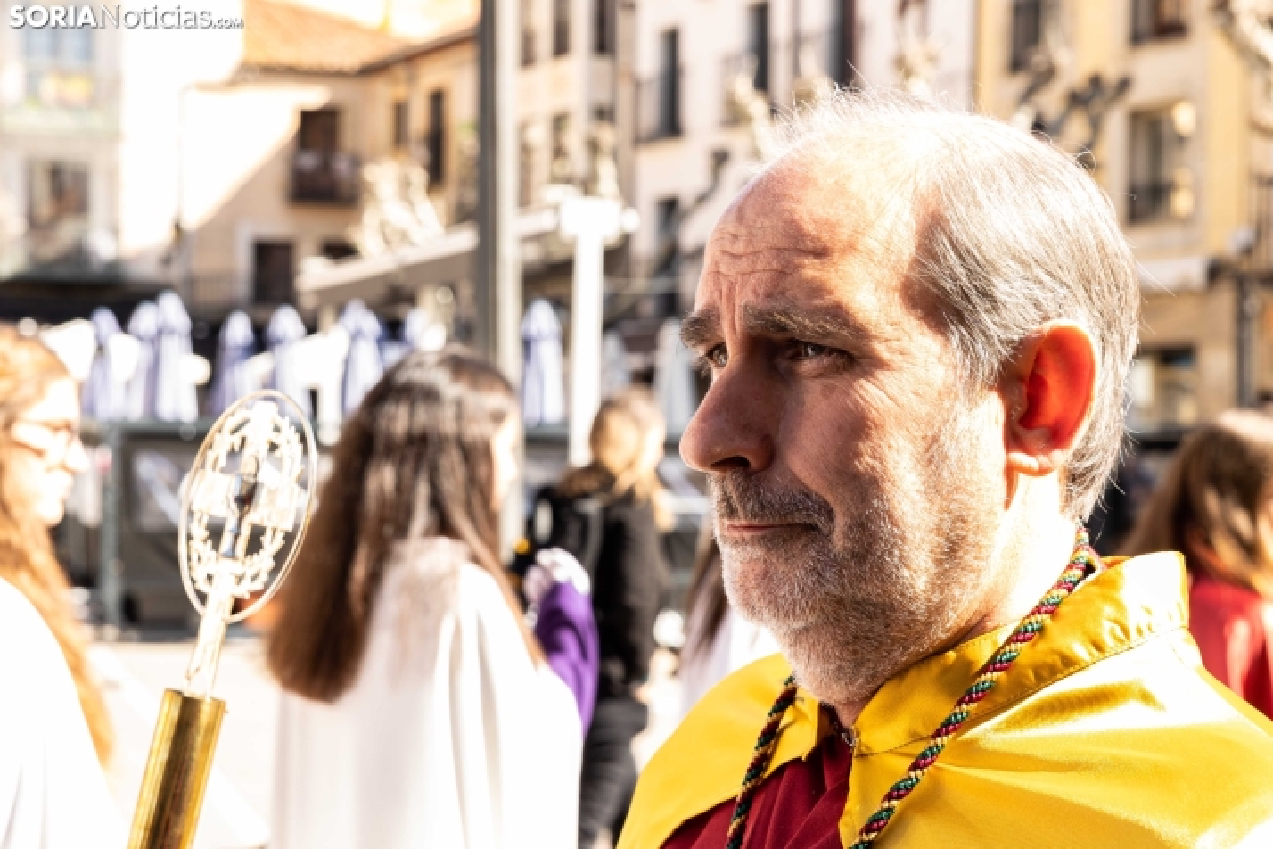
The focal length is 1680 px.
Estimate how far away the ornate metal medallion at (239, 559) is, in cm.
144.0
